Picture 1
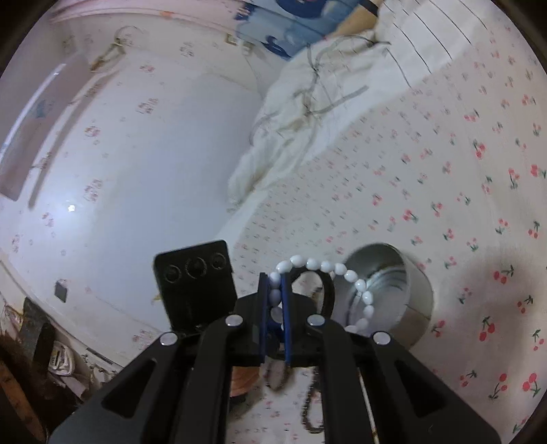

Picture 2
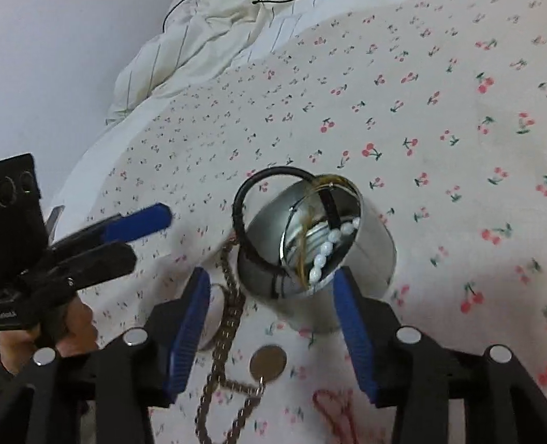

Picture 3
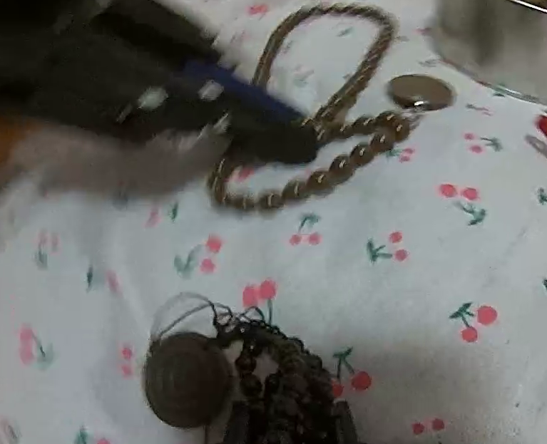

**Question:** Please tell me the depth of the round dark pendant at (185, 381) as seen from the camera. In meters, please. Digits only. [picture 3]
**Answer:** 0.104

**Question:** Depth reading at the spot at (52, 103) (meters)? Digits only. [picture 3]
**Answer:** 0.119

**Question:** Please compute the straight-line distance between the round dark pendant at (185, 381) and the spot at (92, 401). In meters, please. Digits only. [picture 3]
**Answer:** 0.028

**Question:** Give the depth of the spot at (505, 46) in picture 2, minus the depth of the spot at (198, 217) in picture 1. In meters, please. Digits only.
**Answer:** -0.620

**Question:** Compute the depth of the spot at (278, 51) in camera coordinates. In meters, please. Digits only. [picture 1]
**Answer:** 0.603

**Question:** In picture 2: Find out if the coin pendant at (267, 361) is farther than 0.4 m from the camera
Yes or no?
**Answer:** no

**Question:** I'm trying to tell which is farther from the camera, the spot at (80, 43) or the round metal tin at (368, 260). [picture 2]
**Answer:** spot at (80, 43)

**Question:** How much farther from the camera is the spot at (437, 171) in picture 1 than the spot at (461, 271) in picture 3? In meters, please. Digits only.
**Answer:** 0.041

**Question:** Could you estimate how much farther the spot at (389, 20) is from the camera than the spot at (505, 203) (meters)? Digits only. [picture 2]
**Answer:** 0.145

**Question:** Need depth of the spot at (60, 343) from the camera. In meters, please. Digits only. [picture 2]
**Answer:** 0.185

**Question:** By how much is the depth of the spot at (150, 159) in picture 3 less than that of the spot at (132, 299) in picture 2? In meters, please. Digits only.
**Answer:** 0.189

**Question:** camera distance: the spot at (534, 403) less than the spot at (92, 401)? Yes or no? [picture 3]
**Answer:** yes

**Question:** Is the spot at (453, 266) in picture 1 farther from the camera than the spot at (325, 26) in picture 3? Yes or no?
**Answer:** no

